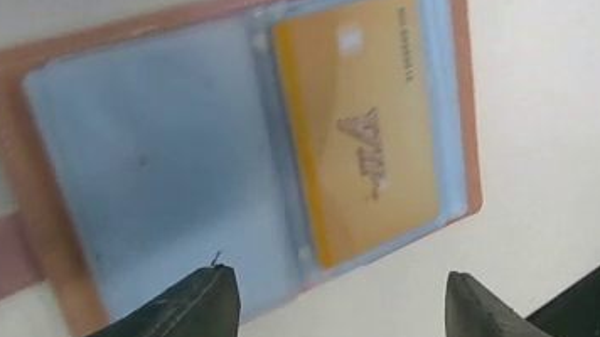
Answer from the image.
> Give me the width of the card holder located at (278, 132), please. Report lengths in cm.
About 10.0 cm.
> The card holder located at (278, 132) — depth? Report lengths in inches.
About 8.0 in.
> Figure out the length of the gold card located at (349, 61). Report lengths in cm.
About 8.4 cm.
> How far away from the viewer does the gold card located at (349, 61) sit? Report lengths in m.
About 0.210 m.
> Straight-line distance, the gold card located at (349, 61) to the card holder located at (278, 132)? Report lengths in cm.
About 3.3 cm.
